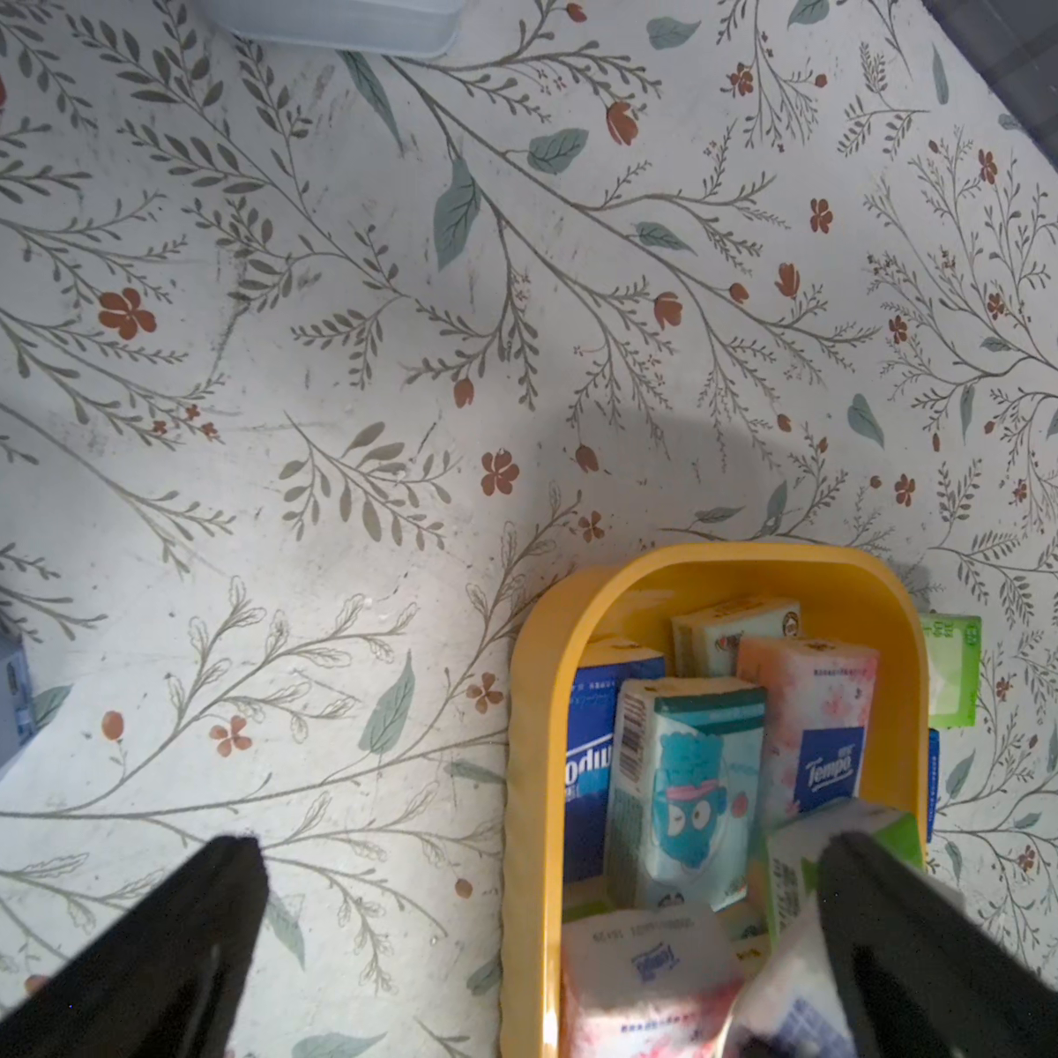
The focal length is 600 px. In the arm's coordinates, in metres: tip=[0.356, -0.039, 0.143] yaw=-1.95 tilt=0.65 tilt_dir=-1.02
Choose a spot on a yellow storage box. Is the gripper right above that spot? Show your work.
Yellow storage box: pixel (606, 600)
Going straight down, the gripper lands at: (386, 696)
Error right in the image ≈ 0.049 m
Error up in the image ≈ 0.034 m
Image right, in the arm's axes = (cos(yaw), sin(yaw)) = (cos(-1.95), sin(-1.95)) = (-0.370, -0.929)
Image up, in the arm's axes = (-sin(yaw), cos(yaw)) = (0.929, -0.370)
Move = error right · image right + error up · image up = 0.049 · (-0.370, -0.929) + 0.034 · (0.929, -0.370) = (0.013, -0.058) m
Goal = tip + move = (0.356, -0.039) + (0.013, -0.058) = (0.369, -0.097) m
Length of the move = √(0.013² + (-0.058)²) = 0.059 m
Lined up (within 0.02 m)? 0.059 ≥ 0.02, so no
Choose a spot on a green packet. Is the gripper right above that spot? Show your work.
Green packet: pixel (952, 633)
Going straight down, the gripper lands at: (386, 696)
Error right in the image ≈ 0.266 m
Error up in the image ≈ 0.008 m
Image right, in the arm's axes = (cos(yaw), sin(yaw)) = (cos(-1.95), sin(-1.95)) = (-0.370, -0.929)
Image up, in the arm's axes = (-sin(yaw), cos(yaw)) = (0.929, -0.370)
Move = error right · image right + error up · image up = 0.266 · (-0.370, -0.929) + 0.008 · (0.929, -0.370) = (-0.091, -0.250) m
Goal = tip + move = (0.356, -0.039) + (-0.091, -0.250) = (0.265, -0.289) m
Length of the move = √((-0.091)² + (-0.250)²) = 0.266 m
Lined up (within 0.02 m)? 0.266 ≥ 0.02, so no
